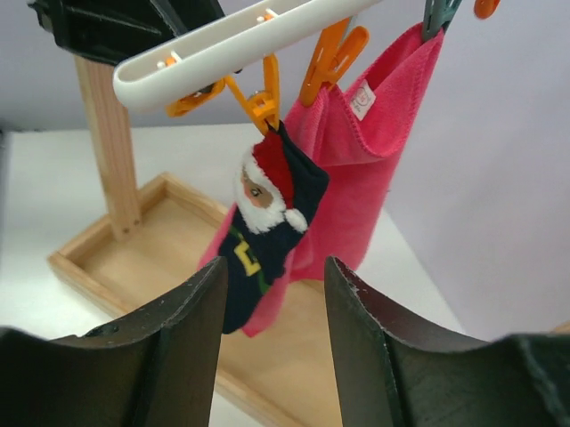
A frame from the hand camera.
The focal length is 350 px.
Prompt: Would pushing the sock at (280,186) away from the end orange clip at (482,13) send it rightward in this image?
A: yes
B: no
Response: B

Prompt: Gripper yanks the end orange clip at (482,13) sideways, camera view: which way does it go, right or left?
A: left
B: right
Response: A

